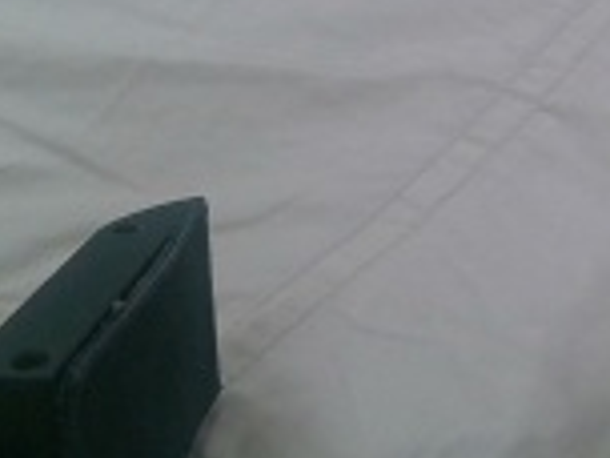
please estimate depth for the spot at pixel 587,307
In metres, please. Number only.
0.128
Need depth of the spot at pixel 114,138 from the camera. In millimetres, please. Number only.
133
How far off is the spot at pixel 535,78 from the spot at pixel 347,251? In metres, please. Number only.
0.055
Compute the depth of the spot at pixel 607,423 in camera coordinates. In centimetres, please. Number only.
10.2
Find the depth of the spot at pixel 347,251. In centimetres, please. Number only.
12.3
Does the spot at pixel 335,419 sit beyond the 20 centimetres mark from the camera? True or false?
False
